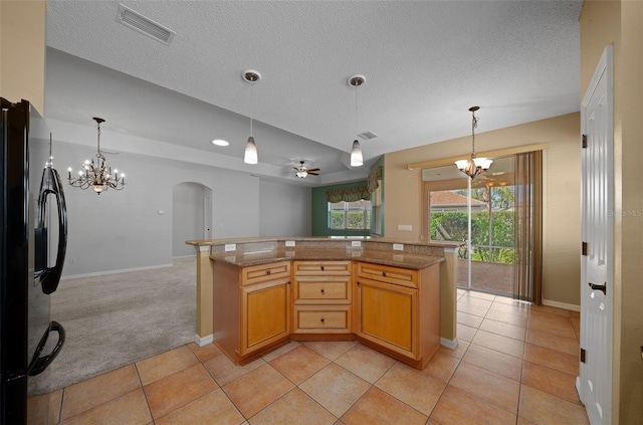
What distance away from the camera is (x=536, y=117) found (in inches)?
125

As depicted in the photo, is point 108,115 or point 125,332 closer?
point 125,332

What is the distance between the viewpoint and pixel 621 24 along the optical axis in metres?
1.00

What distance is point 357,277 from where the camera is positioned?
7.41ft

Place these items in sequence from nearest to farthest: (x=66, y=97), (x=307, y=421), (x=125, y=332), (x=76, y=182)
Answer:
(x=307, y=421) < (x=125, y=332) < (x=66, y=97) < (x=76, y=182)

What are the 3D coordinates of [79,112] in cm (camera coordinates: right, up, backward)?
(-364, 151, -343)

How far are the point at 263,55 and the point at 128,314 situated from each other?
3475 mm

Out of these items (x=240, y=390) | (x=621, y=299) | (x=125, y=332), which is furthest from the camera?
(x=125, y=332)

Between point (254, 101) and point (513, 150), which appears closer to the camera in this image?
point (254, 101)

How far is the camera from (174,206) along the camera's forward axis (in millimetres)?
6957

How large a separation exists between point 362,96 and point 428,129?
153cm

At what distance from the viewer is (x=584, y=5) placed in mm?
1482

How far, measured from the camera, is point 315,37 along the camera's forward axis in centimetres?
172

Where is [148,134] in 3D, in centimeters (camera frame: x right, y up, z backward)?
(-331, 150, -436)

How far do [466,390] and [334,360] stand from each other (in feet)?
3.37

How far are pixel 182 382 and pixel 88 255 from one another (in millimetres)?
4755

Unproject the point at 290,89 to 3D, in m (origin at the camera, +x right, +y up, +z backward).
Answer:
(-0.32, 1.30, -2.41)

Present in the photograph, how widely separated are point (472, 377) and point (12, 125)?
2955 millimetres

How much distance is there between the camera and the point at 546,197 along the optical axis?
3312 millimetres

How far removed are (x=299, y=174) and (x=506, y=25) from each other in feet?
13.8

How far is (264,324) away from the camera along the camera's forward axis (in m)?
2.09

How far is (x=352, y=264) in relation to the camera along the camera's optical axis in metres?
2.30
